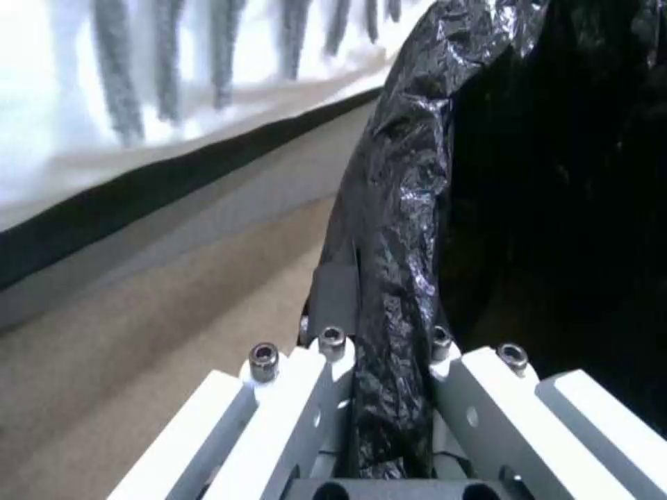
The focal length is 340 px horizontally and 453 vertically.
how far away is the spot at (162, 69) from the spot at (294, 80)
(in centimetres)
13.8
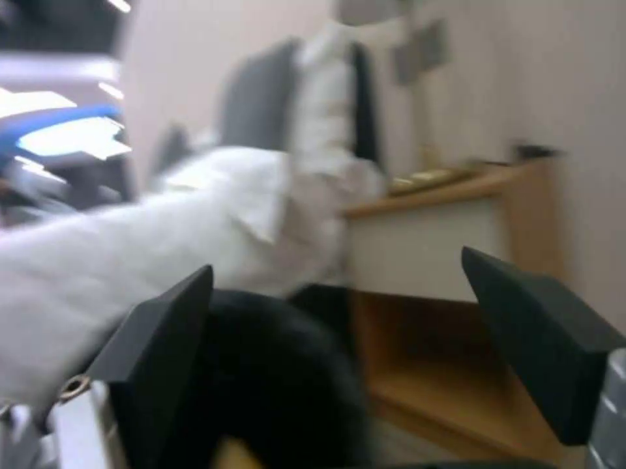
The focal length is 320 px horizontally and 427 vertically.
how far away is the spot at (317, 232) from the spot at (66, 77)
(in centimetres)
505.8
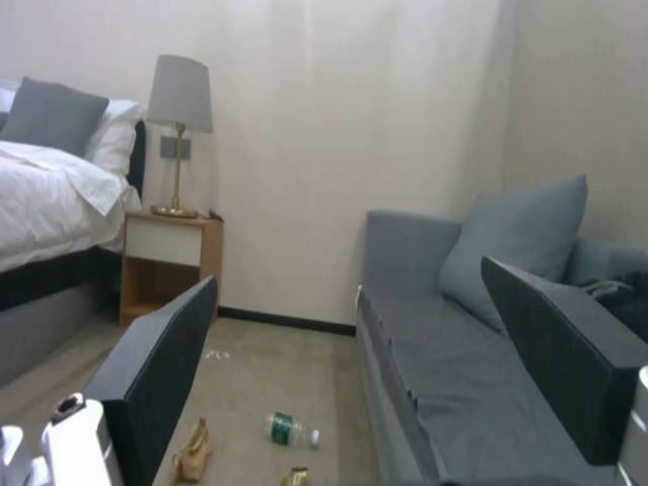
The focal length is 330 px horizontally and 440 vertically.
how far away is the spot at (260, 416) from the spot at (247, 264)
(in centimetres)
90.7
